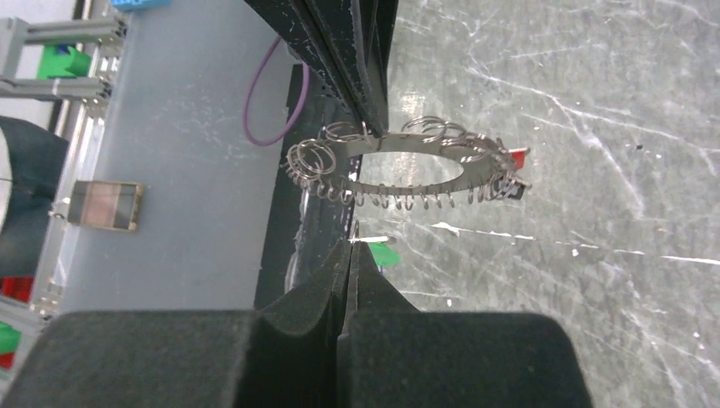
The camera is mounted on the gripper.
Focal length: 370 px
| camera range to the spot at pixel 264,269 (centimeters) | 49.8 |
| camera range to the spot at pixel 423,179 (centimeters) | 44.9 |
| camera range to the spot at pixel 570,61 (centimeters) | 41.5 |
